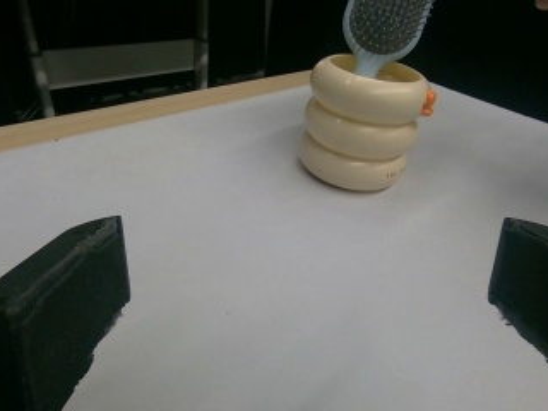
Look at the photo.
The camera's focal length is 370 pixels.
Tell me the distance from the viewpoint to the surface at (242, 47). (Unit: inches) 86.9in
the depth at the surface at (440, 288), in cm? 25.5cm
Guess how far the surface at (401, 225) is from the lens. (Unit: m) 0.308m
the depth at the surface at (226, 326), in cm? 20.8cm
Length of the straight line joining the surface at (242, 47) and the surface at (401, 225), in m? 2.149m
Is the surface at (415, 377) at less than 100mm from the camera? no
